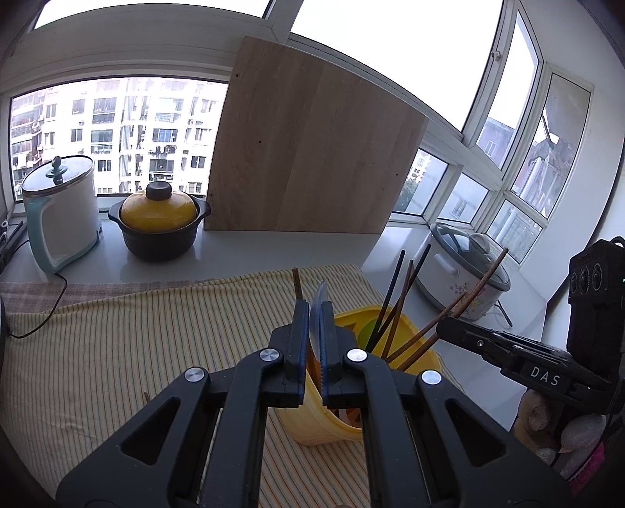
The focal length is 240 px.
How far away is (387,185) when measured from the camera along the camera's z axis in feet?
2.182

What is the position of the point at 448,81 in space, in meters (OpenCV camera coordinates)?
(0.518, -0.636, 0.650)

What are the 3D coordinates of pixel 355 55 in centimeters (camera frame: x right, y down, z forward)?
(11.3, -50.9, 48.5)

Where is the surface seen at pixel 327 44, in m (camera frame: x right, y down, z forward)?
(0.034, -0.498, 0.438)

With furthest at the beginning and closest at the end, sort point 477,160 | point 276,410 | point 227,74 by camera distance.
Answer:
point 477,160, point 227,74, point 276,410

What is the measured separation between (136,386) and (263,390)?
0.853 ft

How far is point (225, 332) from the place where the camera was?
30.8 cm

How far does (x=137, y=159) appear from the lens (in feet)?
1.356

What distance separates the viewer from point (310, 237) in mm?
611

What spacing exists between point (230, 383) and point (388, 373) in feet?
0.168

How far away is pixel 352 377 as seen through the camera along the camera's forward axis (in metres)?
0.071

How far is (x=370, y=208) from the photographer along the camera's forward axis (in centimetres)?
69.0

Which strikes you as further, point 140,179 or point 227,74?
point 140,179

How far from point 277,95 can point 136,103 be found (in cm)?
30.9

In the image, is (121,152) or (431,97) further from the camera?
(431,97)

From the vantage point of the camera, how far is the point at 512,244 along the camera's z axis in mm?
1314

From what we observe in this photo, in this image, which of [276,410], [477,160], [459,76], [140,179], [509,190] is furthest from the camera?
[509,190]

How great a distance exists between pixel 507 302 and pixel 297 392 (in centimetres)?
105.6

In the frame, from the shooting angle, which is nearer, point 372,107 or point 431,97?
point 372,107

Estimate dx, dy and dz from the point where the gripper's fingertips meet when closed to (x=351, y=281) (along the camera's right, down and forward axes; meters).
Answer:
(0.080, 0.037, 0.369)

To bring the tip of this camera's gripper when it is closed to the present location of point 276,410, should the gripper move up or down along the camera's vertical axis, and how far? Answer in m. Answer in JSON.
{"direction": "down", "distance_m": 0.162}

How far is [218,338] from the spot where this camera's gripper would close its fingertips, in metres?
0.230

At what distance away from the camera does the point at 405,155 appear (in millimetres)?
632

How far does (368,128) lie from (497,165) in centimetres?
126.0

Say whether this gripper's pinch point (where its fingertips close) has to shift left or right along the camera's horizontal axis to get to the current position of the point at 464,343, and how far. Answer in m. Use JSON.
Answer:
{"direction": "right", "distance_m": 0.107}

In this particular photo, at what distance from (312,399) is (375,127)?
58.1cm

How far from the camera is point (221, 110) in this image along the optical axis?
1.208 ft
